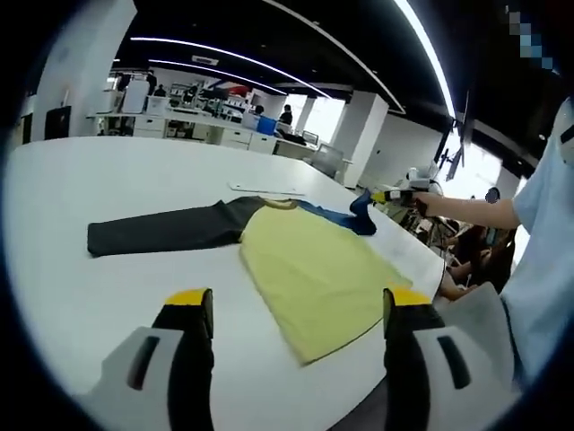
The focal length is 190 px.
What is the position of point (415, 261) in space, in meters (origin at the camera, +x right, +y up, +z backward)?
(0.406, -0.172, -0.534)

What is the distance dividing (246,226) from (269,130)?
254.0cm

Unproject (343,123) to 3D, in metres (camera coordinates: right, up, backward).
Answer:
(1.232, 2.295, -4.497)

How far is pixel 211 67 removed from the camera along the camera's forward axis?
14.920ft

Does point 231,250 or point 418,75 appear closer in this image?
point 231,250

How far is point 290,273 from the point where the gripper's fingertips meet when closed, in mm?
200

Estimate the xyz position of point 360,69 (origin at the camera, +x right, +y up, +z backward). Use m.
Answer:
(1.367, 3.018, -3.044)

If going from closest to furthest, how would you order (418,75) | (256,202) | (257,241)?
(257,241), (256,202), (418,75)

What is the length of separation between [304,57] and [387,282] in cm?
482.0

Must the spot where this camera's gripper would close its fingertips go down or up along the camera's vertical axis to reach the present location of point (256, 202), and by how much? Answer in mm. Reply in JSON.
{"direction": "up", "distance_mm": 73}

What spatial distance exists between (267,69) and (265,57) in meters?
1.01

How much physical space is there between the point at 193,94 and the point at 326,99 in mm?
4366

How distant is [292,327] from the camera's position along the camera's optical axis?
0.22 metres

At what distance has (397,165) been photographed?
4617 millimetres

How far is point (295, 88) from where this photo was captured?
5782 mm

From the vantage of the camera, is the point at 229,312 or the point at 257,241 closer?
the point at 229,312

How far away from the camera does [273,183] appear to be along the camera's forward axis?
0.71m

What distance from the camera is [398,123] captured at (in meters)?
4.45

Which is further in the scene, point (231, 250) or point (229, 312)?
point (231, 250)

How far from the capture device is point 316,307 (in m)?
0.27

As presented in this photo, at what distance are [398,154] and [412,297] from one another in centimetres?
551.5

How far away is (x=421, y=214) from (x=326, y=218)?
296mm

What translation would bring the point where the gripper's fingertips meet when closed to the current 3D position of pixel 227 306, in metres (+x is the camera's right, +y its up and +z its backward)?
(-0.088, -0.076, -0.091)

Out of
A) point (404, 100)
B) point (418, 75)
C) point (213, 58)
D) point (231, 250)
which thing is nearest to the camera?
point (231, 250)

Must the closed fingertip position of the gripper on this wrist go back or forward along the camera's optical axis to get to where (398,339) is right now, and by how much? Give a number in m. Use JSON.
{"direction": "back", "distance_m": 0.063}

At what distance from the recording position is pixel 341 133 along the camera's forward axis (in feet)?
14.95

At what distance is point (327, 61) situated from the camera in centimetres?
324.5
